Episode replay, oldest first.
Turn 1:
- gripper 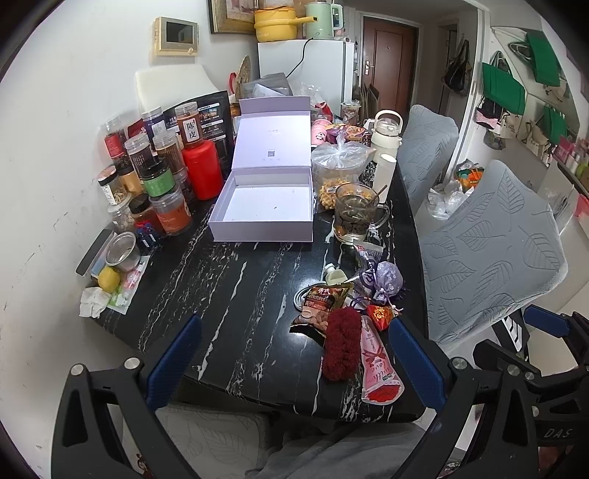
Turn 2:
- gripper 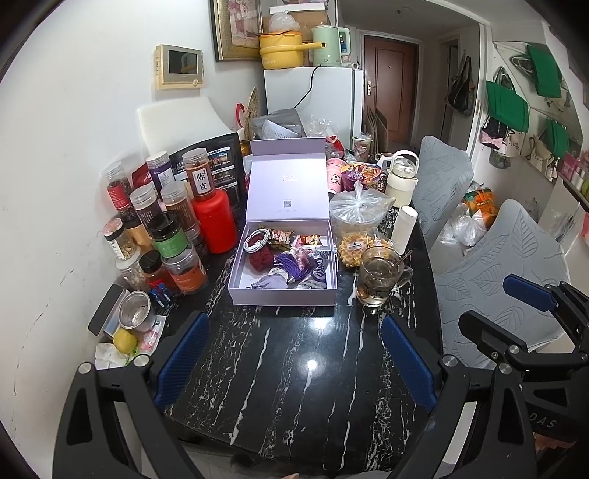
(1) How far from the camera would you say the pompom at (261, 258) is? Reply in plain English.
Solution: The pompom at (261, 258) sits 20.1 inches from the camera.
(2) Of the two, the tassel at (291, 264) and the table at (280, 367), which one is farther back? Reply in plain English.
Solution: Of the tassel at (291, 264) and the table at (280, 367), the one sitting further away is the tassel.
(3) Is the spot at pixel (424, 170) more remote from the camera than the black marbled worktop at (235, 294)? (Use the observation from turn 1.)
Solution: yes
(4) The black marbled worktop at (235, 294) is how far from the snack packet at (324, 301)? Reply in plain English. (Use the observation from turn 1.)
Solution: The distance of the snack packet at (324, 301) from the black marbled worktop at (235, 294) is about 6.6 inches.
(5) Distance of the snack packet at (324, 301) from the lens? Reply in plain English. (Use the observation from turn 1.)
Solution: The estimated depth of the snack packet at (324, 301) from the camera is 13.1 inches.
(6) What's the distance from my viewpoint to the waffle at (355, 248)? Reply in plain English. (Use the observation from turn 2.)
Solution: Relative to the camera, the waffle at (355, 248) sits at a depth of 20.4 inches.
